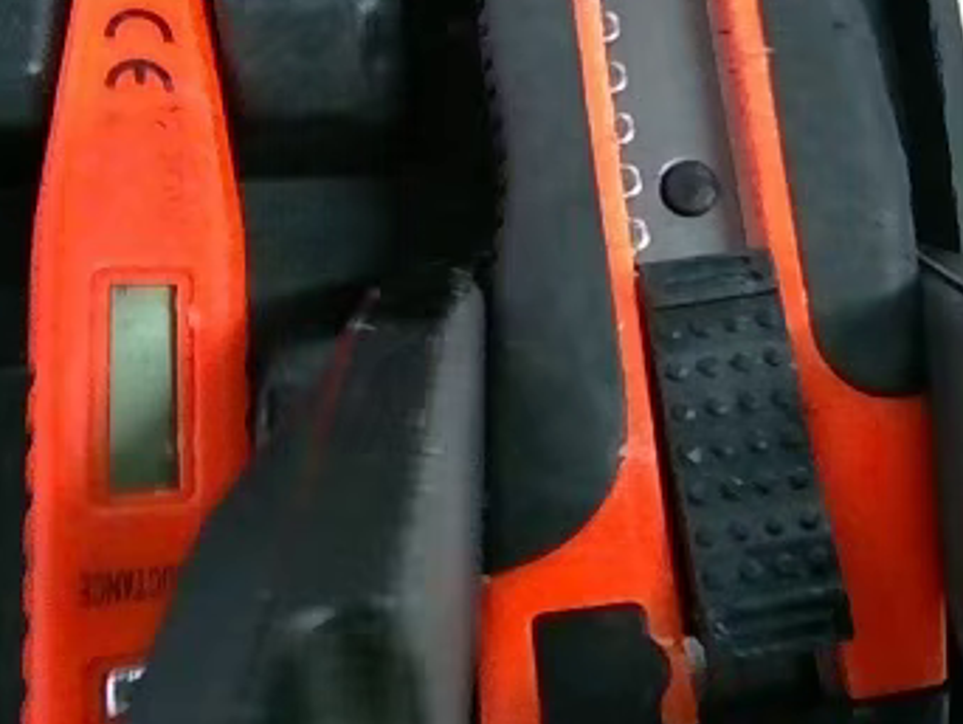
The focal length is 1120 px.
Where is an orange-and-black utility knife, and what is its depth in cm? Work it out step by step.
Pixel: (713, 581)
Opposite edges: (501, 206), (907, 199)
Size in the image = √((907 - 501)² + (206 - 199)²) = 406 px
True size ≈ 3.4 cm
Distance from the camera = focal length · true size / size in the image = 1120 · 3.4 / 406 = 9.4 cm
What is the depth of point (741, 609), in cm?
8.7
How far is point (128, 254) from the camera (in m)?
0.09
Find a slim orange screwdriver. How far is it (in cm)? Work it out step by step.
Pixel: (139, 291)
Opposite edges: (32, 259), (243, 263)
Size in the image = √((243 - 32)² + (263 - 259)²) = 211 px
True size ≈ 1.6 cm
Distance from the camera = focal length · true size / size in the image = 1120 · 1.6 / 211 = 8.5 cm
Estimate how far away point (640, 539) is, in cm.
8.8
